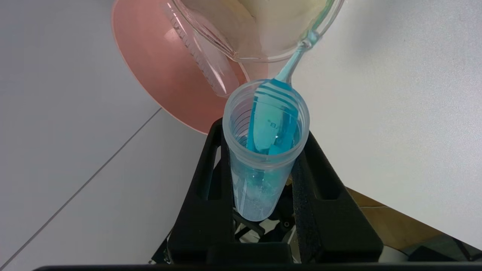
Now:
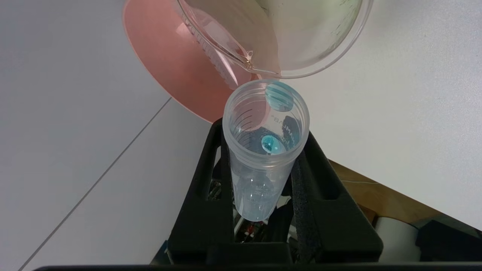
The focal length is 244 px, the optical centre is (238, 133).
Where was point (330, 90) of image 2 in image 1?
[316, 99]
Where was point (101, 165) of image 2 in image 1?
[80, 175]
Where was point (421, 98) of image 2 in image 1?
[404, 103]
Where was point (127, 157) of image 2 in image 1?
[108, 168]
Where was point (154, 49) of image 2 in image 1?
[142, 54]
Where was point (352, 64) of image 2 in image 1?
[337, 71]
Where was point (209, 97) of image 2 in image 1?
[196, 104]
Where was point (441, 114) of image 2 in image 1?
[424, 120]
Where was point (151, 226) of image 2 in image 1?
[131, 247]
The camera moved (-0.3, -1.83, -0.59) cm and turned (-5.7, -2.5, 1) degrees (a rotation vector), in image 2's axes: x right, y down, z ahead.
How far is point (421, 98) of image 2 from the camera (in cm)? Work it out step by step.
Same point in image 1: (404, 103)
Lens distortion: small
Corrected for the turn = (404, 103) rotated by (5.7, 2.5, -1) degrees = (423, 73)
Parallax in y = 73 - 98 = -25 px
Pixels from centre = 73 - 133 = -60 px
Depth = (focal length × move down - pixels from centre × move ahead) / parallax = (244 × (-1.83) - (-60) × (-0.59)) / (-25) = (-446.52 - 35.4) / (-25) = -481.92 / (-25) = 19.3 cm
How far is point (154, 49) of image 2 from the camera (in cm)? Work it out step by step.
Same point in image 1: (142, 54)
Lens distortion: small
Corrected for the turn = (142, 54) rotated by (5.7, 2.5, -1) degrees = (149, 29)
Parallax in y = 29 - 49 = -20 px
Pixels from centre = 29 - 133 = -104 px
Depth = (focal length × move down - pixels from centre × move ahead) / parallax = (244 × (-1.83) - (-104) × (-0.59)) / (-20) = (-446.52 - 61.36) / (-20) = -507.88 / (-20) = 25.4 cm
